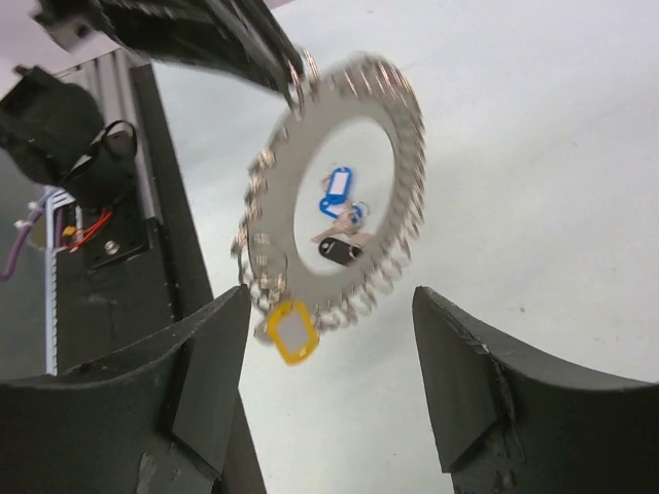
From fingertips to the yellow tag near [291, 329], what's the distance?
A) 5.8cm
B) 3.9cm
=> A
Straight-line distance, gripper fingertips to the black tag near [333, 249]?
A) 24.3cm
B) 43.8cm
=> A
